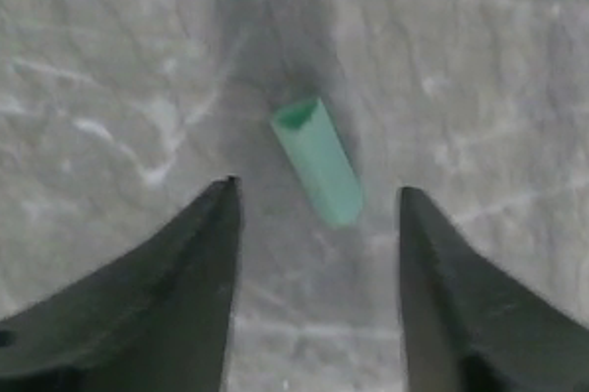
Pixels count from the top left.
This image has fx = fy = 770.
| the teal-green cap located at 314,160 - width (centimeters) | 1.3 |
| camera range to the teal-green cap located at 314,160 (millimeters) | 183 |
